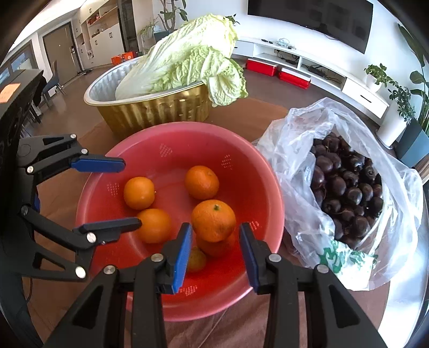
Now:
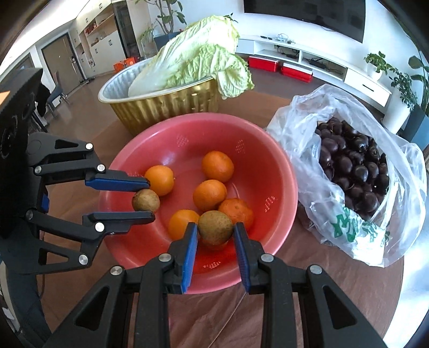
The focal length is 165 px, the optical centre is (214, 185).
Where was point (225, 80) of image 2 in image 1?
[217, 87]
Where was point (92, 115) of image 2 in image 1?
[86, 108]
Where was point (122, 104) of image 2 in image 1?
[106, 107]
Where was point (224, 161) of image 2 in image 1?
[209, 178]
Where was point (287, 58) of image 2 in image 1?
[286, 63]
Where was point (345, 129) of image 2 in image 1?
[341, 146]
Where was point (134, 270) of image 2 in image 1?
on the gripper
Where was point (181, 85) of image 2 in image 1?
[168, 90]
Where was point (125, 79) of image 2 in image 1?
[115, 77]
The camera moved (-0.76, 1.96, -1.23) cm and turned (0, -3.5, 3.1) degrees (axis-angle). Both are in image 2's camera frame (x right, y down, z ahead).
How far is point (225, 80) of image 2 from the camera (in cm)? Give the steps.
In image 1: (217, 87)
Lens distortion: too large to triangulate
Depth by eye ≈ 18.3 cm
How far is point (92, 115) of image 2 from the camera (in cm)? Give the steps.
In image 1: (86, 108)
Lens distortion: too large to triangulate
Depth by eye ≈ 148.1 cm
